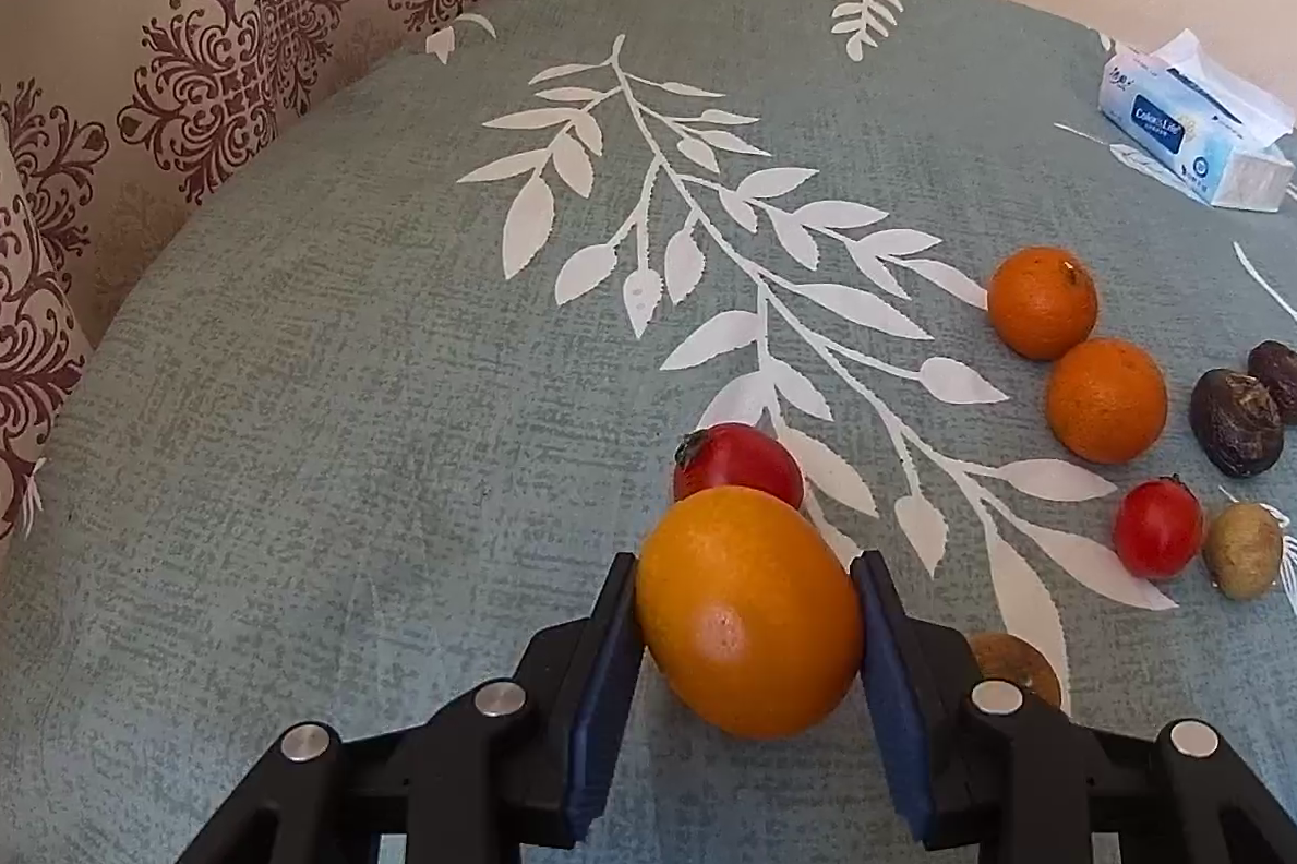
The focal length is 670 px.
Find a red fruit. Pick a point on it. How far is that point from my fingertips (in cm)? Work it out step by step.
Where the fingertips would meet: pixel (746, 574), depth: about 13.1 cm
Red fruit: pixel (736, 463), depth: about 14.6 cm
Ahead = object depth - fingertip depth = 14.6 - 13.1 = 1.5 cm
Right of the fingertips: about -0.2 cm
Down from the fingertips: about -2.1 cm
Straight-line distance = sqrt(ahead^2 + right^2 + down^2) = sqrt(1.5^2 + (-0.2)^2 + (-2.1)^2) = 2.6 cm
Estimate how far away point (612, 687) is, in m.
0.09
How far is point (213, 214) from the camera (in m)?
0.18
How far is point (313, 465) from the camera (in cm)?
14.5
